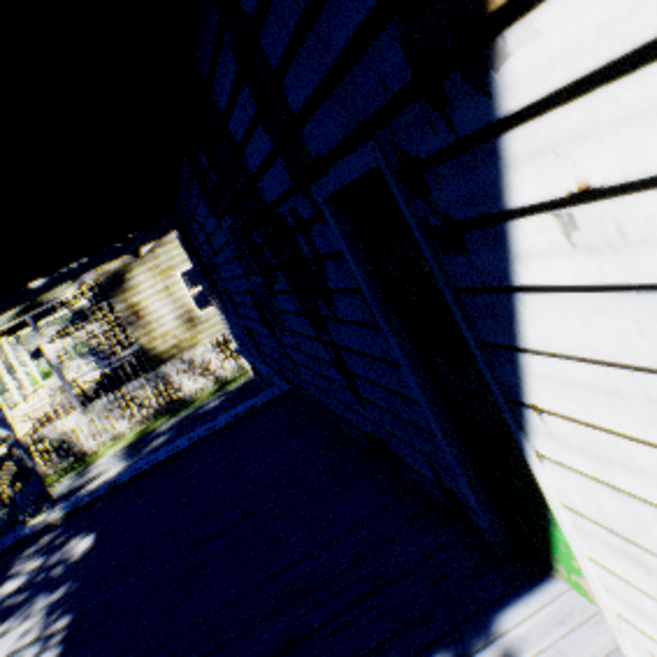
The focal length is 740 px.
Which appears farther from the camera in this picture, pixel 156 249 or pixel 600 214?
pixel 156 249

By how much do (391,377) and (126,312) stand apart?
20.0 meters

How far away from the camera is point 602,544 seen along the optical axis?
272cm

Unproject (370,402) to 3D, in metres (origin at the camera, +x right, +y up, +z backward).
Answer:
(0.31, -0.53, -5.60)

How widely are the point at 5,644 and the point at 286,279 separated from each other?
4.10 metres

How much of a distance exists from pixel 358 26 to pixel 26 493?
44.1ft

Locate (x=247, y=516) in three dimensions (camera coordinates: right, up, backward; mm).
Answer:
(-731, -1657, -6834)

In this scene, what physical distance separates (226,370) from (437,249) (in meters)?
19.8

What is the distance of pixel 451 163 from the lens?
2.23 meters

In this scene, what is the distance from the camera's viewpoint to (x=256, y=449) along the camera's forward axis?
29.2ft

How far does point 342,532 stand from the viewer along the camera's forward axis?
18.0 feet

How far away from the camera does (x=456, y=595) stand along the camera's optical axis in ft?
13.3

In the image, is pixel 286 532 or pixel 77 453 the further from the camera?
pixel 77 453

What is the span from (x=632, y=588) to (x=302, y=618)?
96.2 inches

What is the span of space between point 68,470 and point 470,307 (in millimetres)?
20252

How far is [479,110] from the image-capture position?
192 centimetres

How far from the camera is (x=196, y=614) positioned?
544cm

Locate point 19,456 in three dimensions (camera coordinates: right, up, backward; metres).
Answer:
(-6.04, -2.42, -14.77)

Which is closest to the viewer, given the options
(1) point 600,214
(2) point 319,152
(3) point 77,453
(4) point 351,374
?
(1) point 600,214

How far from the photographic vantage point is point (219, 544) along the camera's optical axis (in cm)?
652

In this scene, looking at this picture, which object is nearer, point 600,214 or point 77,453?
point 600,214

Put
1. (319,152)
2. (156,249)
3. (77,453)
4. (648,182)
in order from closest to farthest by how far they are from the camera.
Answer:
(648,182), (319,152), (77,453), (156,249)

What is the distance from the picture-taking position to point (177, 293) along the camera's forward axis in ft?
77.5
